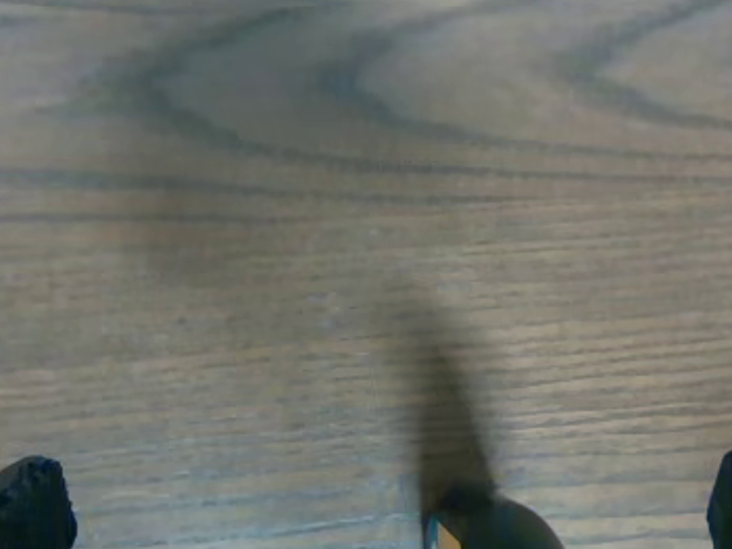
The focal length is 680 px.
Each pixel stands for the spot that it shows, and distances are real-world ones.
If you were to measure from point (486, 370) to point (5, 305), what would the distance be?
0.635 ft

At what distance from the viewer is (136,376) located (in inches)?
10.46

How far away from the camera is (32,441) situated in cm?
25.7

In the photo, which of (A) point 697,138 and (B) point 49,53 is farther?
(A) point 697,138

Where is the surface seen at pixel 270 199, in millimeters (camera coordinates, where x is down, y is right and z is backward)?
(-32, -40, -285)

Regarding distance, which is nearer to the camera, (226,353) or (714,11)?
(226,353)

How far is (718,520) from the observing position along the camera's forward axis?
0.095 metres

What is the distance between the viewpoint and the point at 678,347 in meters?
0.293

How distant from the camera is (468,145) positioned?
300mm

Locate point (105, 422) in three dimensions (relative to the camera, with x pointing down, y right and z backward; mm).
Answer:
(56, -100, -261)

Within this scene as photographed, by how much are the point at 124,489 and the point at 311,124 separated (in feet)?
0.542

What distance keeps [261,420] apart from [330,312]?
0.051 metres

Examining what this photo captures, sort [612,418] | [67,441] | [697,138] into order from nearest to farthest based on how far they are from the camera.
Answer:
1. [67,441]
2. [612,418]
3. [697,138]

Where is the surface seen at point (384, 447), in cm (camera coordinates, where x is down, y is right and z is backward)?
(6.8, 0.7, -27.1)

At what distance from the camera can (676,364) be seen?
0.291 meters

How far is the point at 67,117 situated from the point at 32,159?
23 millimetres

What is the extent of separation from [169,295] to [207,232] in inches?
1.16

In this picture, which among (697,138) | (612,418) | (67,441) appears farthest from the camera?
(697,138)

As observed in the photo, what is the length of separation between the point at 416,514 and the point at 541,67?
0.673ft

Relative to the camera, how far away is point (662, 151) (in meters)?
0.310

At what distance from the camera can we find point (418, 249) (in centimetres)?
28.8

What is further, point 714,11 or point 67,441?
point 714,11

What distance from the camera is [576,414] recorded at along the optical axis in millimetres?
283
